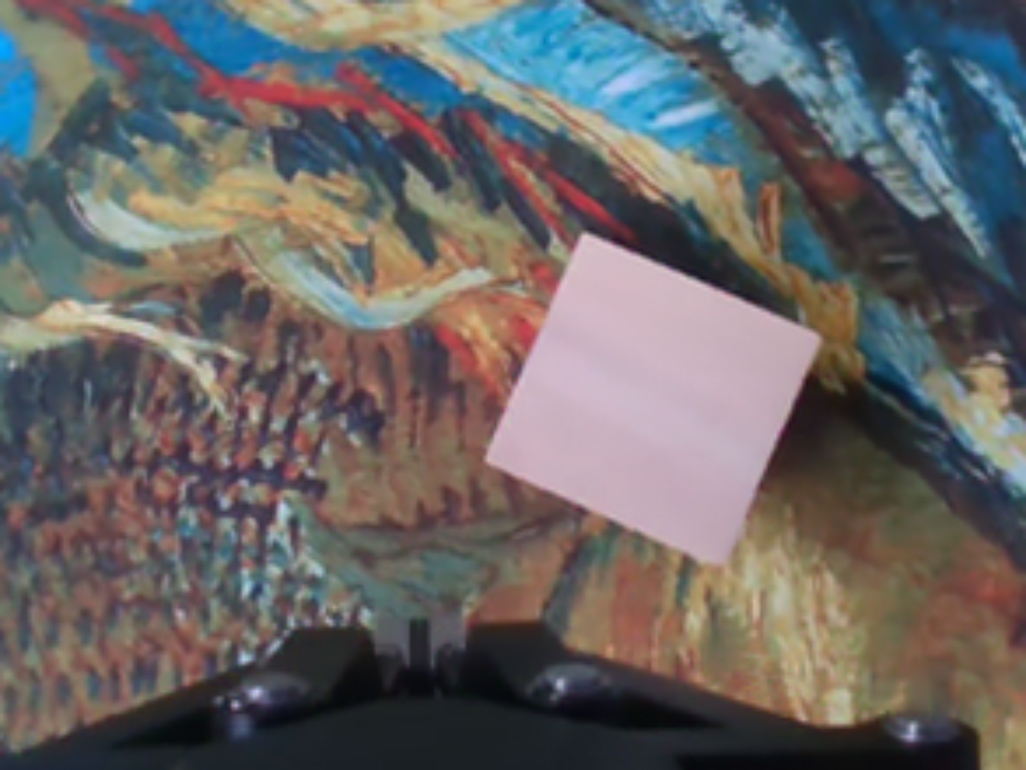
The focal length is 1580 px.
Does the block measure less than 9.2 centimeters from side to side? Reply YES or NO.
YES
